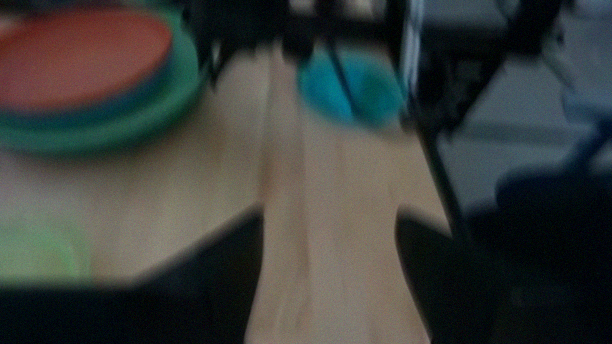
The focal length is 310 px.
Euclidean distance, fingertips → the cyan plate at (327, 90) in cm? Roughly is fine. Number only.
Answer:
36
